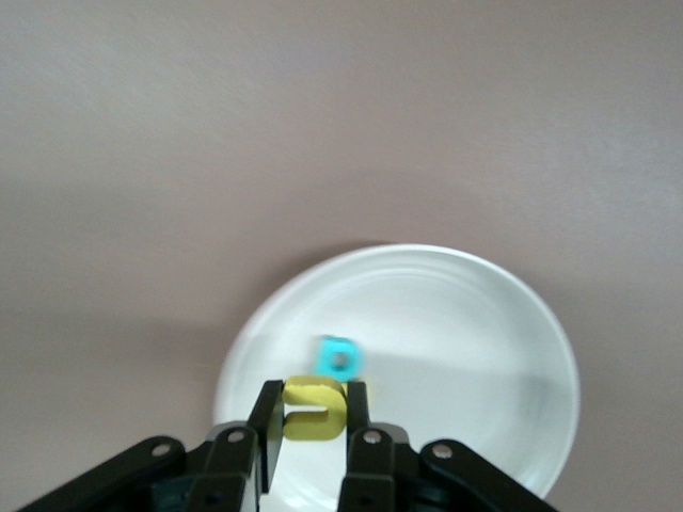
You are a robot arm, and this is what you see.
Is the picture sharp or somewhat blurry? Somewhat blurry.
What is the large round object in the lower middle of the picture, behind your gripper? It is a white plate.
From this vantage point, how far off is the spot at pixel (x=440, y=355)? 240 millimetres
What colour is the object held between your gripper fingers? The object between my gripper fingers is yellow.
Compute the depth of the beige plate at (x=501, y=341) in camera coordinates. 237 millimetres
Q: distance between the beige plate at (x=501, y=341) and the spot at pixel (x=639, y=112)? 150 millimetres
Which one is farther, camera-wise: the spot at pixel (x=665, y=132) or the spot at pixel (x=332, y=437)? The spot at pixel (x=665, y=132)
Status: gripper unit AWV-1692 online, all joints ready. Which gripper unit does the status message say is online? The status message says gripper unit AWV-1692 is online.
